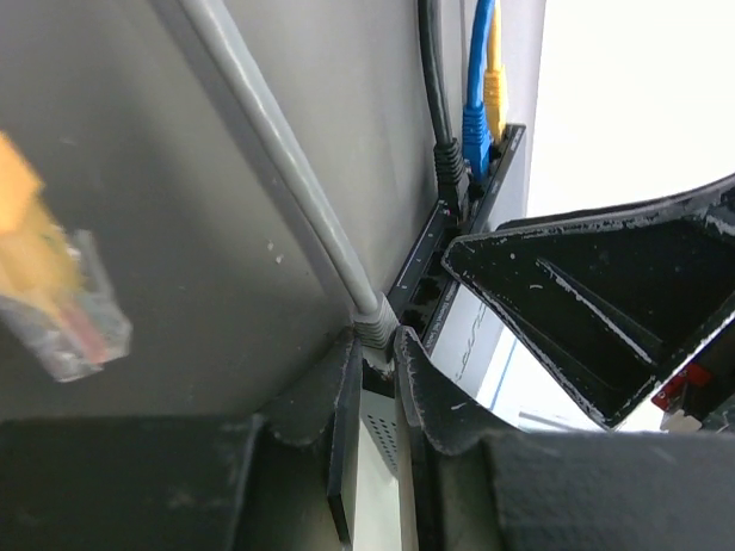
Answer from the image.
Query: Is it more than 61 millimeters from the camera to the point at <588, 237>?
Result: Yes
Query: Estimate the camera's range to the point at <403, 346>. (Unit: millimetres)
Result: ~123 millimeters
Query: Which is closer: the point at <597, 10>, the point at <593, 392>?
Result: The point at <593, 392>
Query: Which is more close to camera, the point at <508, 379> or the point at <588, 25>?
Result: The point at <588, 25>
